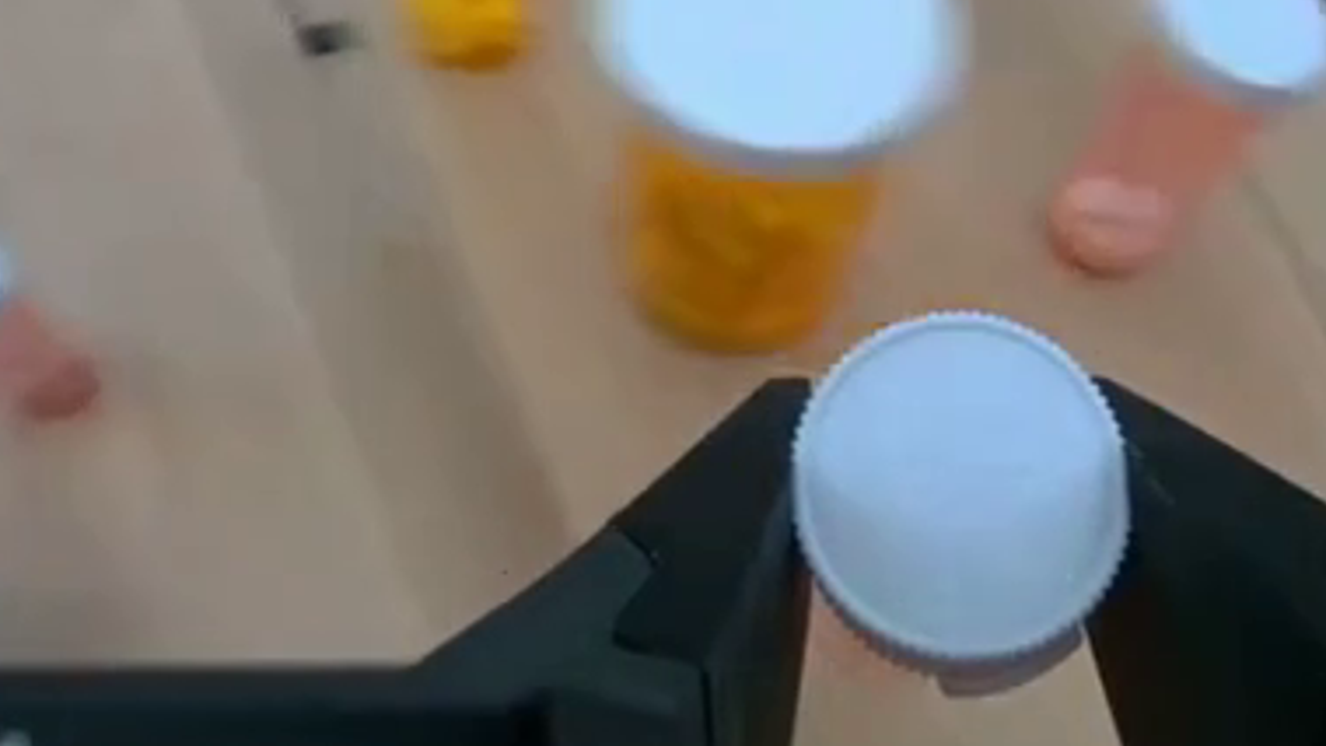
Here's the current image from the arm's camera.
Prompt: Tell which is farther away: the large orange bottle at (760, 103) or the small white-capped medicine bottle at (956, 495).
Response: The large orange bottle.

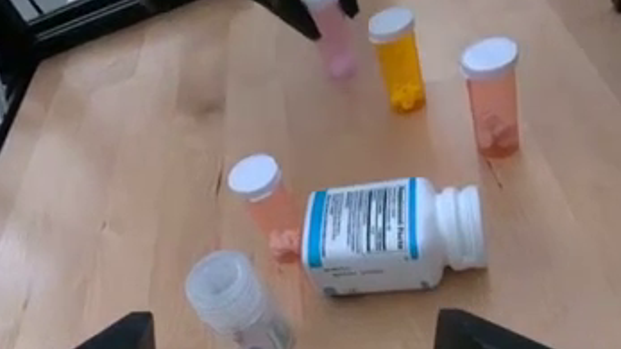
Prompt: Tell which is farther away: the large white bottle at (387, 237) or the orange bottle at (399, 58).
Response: The orange bottle.

